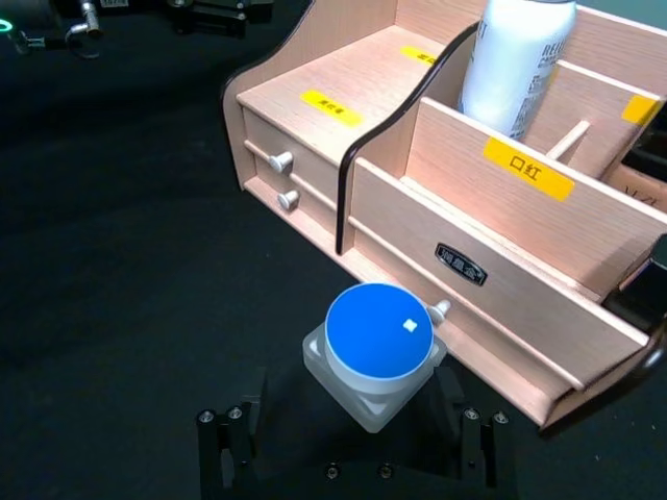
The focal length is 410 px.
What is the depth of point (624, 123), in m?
0.226
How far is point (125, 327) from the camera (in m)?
0.261
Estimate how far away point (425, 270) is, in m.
0.237
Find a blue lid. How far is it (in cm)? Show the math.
Position in the image: (378, 325)
Opposite edges: (326, 331), (431, 331)
Size in pixels = 431 - 326 = 105 px
True size ≈ 5.2 cm
Distance from the camera = focal length × true size / size in pixels = 410 × 5.2 / 105 = 20.3 cm
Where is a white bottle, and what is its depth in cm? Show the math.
Position in the image: (522, 33)
Opposite edges: (476, 41), (551, 73)
Size in pixels = √((551 - 476)² + (73 - 41)²) = 82 px
True size ≈ 4.2 cm
Distance from the camera = focal length × true size / size in pixels = 410 × 4.2 / 82 = 21.0 cm
